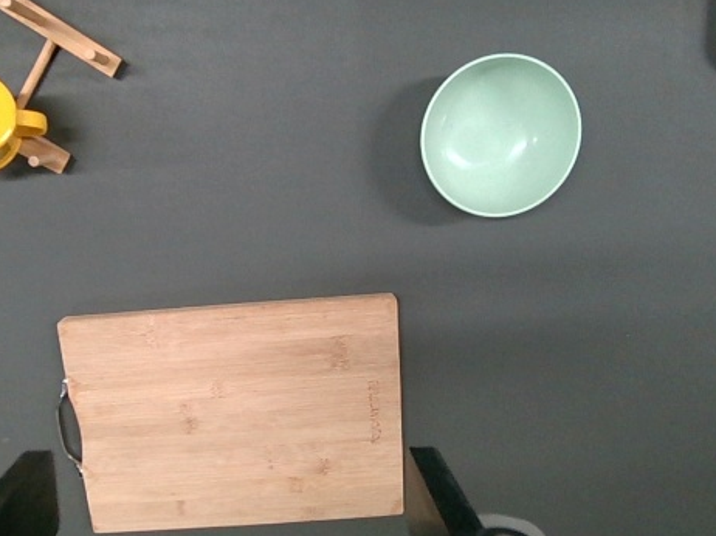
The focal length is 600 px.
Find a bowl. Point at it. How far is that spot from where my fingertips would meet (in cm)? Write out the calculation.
Where the fingertips would meet: pixel (233, 487), depth ≈ 16.4 cm
Bowl: pixel (502, 121), depth ≈ 54.0 cm
Forward = object depth - fingertip depth = 54.0 - 16.4 = 37.6 cm
Right of the fingertips ≈ 21.9 cm
Down from the fingertips ≈ -18.8 cm
Straight-line distance = sqrt(forward^2 + right^2 + down^2) = sqrt(37.6^2 + 21.9^2 + (-18.8)^2) = 47.4 cm
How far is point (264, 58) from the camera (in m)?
0.54
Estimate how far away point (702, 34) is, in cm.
53.3
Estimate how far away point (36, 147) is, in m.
0.53
